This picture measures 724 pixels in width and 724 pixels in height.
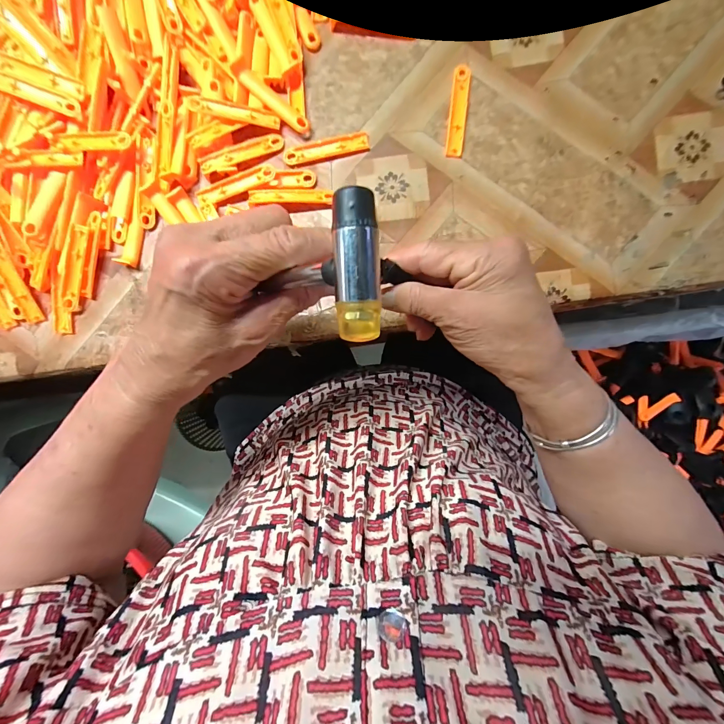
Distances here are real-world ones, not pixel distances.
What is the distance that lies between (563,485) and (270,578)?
0.225m

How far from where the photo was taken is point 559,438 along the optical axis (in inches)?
8.74

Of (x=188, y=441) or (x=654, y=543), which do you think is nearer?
(x=654, y=543)

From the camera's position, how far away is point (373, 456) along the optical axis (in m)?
0.253

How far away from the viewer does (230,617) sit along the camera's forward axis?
16.5 centimetres

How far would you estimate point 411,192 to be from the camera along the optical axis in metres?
0.290

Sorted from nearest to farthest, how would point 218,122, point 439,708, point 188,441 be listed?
point 439,708, point 218,122, point 188,441

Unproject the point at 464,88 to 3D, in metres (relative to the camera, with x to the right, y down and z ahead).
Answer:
(0.090, -0.239, 0.283)

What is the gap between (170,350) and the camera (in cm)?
16.4

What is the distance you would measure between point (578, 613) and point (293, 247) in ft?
0.735

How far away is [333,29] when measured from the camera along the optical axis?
288 millimetres

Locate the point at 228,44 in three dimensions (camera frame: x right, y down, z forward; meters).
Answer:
(-0.116, -0.277, 0.282)

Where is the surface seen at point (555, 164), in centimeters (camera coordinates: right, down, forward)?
(17.0, -17.3, 28.4)

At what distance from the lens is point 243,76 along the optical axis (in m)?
0.278

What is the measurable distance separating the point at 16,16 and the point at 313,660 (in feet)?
1.605

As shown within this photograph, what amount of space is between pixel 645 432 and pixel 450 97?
2.237ft

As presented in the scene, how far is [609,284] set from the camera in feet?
0.935

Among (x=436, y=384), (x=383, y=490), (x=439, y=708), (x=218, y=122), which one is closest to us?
(x=439, y=708)

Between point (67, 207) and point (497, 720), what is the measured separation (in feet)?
1.453

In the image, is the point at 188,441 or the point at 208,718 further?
the point at 188,441

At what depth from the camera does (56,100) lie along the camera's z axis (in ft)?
0.869

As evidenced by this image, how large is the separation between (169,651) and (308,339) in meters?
0.219
